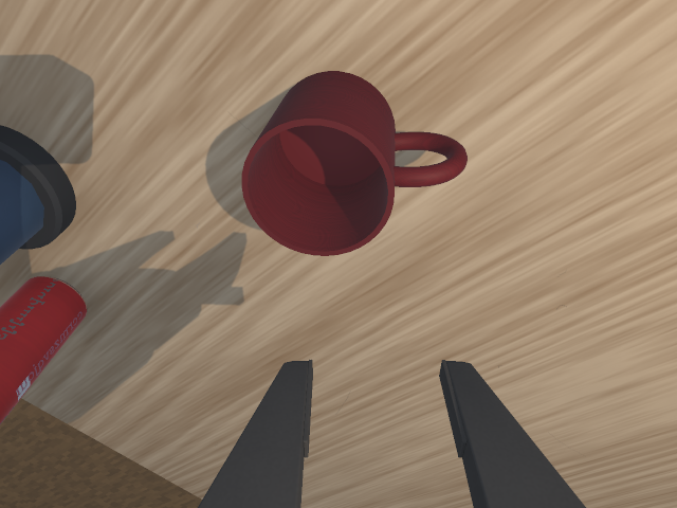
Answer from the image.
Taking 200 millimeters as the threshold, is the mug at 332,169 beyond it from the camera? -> yes
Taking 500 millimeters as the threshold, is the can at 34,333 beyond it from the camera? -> no
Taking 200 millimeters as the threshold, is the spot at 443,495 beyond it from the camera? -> yes
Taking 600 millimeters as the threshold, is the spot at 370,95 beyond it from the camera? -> no
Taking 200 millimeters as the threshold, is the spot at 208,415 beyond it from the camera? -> yes
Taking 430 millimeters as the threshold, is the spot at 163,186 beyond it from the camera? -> no
